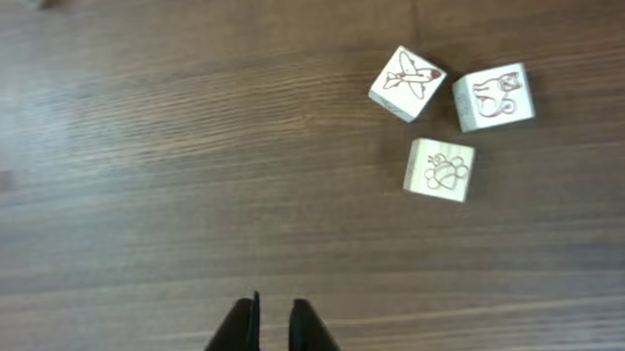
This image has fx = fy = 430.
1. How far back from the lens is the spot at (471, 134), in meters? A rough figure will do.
around 0.27 meters
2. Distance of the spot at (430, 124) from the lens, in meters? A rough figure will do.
around 0.27 meters
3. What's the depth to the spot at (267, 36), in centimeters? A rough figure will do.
around 28 centimeters
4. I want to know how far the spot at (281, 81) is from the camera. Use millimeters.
around 279 millimeters
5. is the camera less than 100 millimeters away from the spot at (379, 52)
no
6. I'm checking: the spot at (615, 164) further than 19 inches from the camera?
no
